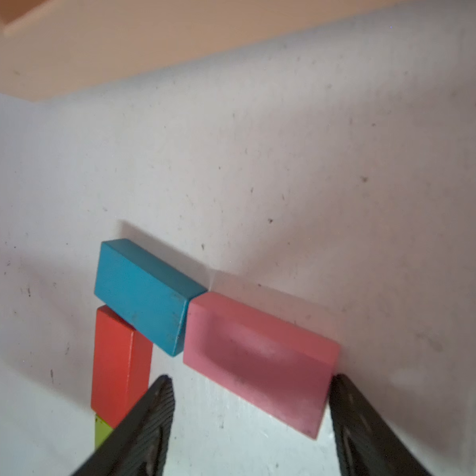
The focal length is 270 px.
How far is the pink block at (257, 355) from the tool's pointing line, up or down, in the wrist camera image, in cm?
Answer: Up: 0.5 cm.
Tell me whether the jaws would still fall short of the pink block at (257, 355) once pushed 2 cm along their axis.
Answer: No.
